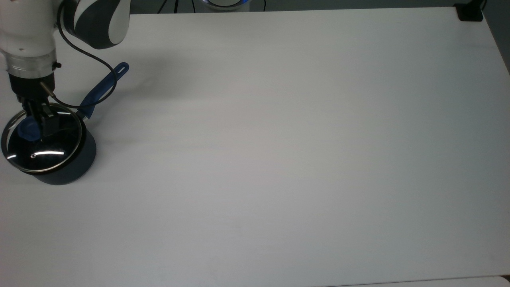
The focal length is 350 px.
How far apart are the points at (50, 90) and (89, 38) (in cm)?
14.8
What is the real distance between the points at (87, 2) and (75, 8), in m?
0.024
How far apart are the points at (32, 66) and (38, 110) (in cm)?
11.1
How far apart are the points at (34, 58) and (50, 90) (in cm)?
9.2
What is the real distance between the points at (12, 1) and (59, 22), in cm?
9.6
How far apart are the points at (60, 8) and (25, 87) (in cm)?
15.9
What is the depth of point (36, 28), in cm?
57.4
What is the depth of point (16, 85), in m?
0.648
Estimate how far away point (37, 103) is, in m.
0.684
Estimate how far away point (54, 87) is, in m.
0.698
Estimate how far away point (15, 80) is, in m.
0.642
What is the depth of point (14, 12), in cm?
54.2
